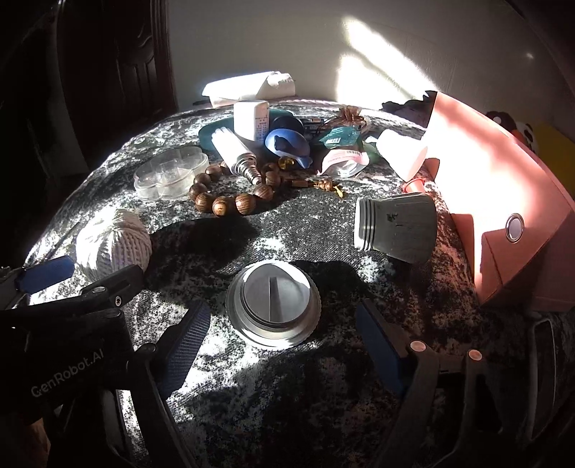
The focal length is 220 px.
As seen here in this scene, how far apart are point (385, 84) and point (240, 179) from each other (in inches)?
26.71

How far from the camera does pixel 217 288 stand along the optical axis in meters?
0.161

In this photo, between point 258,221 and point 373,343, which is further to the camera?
point 258,221

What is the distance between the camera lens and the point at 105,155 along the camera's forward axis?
1.166 ft

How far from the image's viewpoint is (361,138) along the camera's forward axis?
0.270 meters

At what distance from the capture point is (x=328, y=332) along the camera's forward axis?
0.141 metres

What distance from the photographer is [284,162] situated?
9.96 inches

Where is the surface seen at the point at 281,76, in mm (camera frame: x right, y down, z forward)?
(-3, -464, 485)

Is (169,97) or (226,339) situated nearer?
(226,339)

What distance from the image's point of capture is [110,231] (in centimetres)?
13.0

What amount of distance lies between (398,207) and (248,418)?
0.179 m

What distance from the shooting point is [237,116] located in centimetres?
23.7

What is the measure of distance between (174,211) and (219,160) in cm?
11.2

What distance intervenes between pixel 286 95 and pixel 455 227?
1.841 feet

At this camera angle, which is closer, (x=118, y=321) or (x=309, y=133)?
(x=118, y=321)

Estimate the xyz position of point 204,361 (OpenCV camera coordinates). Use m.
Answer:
(-0.051, 0.077, 0.125)

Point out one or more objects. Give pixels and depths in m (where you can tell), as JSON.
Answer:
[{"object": "pink box", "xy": [503, 187]}, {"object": "round white lid", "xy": [273, 301], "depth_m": 0.130}]

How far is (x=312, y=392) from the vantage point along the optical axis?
11.4cm
